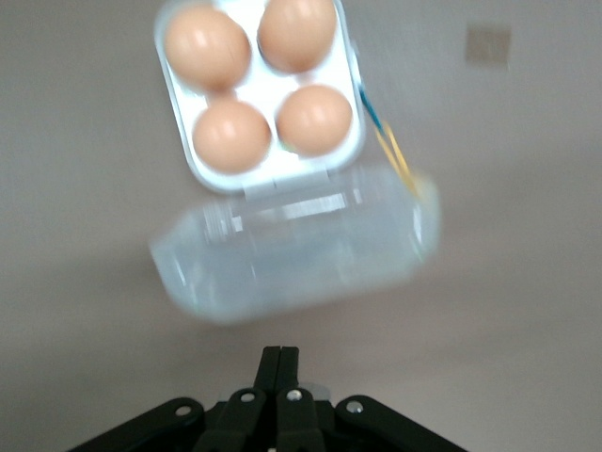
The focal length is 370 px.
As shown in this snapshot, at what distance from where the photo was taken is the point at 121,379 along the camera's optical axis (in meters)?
0.256

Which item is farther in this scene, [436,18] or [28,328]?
[28,328]

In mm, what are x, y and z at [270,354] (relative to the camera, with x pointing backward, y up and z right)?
(-154, -52, -14)

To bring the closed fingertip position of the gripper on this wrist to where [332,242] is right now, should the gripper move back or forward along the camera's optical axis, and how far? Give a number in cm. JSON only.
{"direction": "forward", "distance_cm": 6.0}

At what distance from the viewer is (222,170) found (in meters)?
0.197

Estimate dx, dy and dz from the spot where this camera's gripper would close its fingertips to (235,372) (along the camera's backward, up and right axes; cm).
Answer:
(-9.6, -4.0, -3.9)

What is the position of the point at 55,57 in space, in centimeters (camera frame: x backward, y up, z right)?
(-21.8, 10.4, -14.9)

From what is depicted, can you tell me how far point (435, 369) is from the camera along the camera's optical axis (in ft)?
0.881

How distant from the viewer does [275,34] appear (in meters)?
0.179

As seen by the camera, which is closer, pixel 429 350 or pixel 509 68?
pixel 509 68

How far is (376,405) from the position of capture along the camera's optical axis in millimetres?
111

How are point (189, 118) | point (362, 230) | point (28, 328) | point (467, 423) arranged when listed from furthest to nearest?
point (467, 423)
point (28, 328)
point (362, 230)
point (189, 118)

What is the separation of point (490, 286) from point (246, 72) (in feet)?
0.709

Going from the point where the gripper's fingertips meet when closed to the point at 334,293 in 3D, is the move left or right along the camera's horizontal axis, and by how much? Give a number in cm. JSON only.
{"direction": "right", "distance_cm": 3.1}

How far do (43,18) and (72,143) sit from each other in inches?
2.84

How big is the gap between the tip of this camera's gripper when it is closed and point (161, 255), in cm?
10.6

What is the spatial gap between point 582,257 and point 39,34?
384 millimetres

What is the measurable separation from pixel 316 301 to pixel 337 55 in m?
0.156

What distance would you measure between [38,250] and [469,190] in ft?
0.950

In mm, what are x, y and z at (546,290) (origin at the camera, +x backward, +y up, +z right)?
(-262, -44, 176)

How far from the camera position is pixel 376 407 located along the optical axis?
0.110 meters

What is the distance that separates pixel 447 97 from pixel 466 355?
0.183 metres

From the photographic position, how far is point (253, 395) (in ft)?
0.388

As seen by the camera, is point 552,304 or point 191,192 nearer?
point 191,192

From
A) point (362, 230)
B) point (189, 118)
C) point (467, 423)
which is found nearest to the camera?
point (189, 118)

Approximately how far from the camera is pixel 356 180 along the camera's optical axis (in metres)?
0.236

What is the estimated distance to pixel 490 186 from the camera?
24.6 cm
